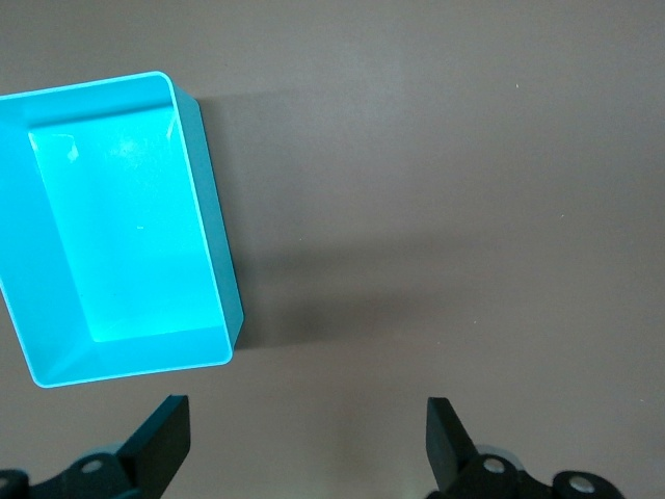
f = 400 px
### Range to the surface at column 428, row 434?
The distance from the camera to the surface at column 428, row 434 comes out to 0.145 meters.

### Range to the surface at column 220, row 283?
The distance from the camera to the surface at column 220, row 283 comes out to 0.459 meters.

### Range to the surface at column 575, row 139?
The distance from the camera to the surface at column 575, row 139 comes out to 0.500 meters.

